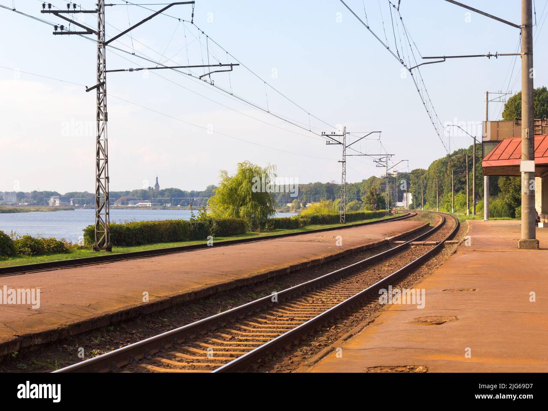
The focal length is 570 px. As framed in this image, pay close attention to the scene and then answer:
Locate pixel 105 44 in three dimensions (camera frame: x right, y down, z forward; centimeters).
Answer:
(-667, -635, 2254)

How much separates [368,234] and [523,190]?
66.4 ft

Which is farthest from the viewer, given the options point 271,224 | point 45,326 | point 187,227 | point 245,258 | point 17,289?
point 271,224

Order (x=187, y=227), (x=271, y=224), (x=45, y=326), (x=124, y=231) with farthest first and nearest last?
(x=271, y=224) > (x=187, y=227) > (x=124, y=231) > (x=45, y=326)

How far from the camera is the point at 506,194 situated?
68.3 metres

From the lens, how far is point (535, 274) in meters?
16.4

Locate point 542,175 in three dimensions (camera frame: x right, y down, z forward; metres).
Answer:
(22.09, -2.46, 46.90)

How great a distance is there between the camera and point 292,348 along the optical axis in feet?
30.1

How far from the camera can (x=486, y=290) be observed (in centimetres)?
1380

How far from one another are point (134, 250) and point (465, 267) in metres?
14.1

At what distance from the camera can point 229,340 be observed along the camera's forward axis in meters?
9.89

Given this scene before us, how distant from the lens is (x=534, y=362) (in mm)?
7092

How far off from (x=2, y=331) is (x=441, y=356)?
6.41 meters

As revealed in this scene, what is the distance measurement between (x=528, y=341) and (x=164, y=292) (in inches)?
308

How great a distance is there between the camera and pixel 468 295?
13156mm

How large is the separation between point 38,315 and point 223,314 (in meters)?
3.34

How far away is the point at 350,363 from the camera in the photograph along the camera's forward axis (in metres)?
7.48

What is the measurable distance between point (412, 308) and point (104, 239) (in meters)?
17.0

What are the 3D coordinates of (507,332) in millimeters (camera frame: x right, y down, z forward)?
(3703, 2019, 9032)

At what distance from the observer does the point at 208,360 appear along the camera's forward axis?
27.7 ft
